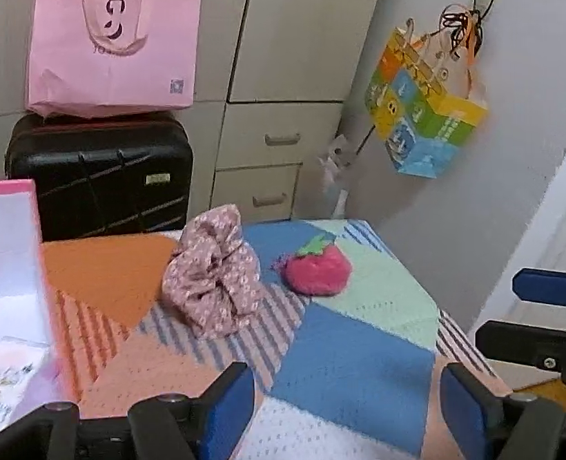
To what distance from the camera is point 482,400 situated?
10.8cm

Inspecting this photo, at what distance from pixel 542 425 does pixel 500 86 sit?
928 millimetres

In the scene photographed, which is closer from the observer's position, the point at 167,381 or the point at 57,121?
the point at 167,381

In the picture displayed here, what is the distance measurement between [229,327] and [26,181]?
19.6 cm

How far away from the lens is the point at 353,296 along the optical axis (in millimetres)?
483

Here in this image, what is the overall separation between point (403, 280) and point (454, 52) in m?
0.612

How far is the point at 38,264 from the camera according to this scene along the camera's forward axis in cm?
29.4

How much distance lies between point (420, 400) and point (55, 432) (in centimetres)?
35.7

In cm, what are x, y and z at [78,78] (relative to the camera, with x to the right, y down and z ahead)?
(-36.7, -26.8, 83.8)

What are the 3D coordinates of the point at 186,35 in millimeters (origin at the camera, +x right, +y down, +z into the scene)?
(-187, -362, 906)

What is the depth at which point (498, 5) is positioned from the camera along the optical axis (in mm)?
874

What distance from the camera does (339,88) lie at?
1307 mm

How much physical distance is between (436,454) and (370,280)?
20.3 centimetres

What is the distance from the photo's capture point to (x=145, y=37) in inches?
34.45

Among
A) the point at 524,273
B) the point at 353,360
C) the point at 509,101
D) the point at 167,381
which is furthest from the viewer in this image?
the point at 509,101

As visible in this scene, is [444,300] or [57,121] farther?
[444,300]

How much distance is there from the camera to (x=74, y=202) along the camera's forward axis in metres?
0.883

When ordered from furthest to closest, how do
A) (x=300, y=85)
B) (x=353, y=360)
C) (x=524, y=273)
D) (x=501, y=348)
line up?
1. (x=300, y=85)
2. (x=353, y=360)
3. (x=524, y=273)
4. (x=501, y=348)

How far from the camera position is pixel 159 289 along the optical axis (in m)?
0.438

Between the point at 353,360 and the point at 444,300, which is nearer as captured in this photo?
the point at 353,360

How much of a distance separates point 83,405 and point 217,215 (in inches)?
7.59

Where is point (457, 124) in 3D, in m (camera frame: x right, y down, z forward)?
(0.324, -0.202, 0.918)

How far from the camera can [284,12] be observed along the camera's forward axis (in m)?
1.097
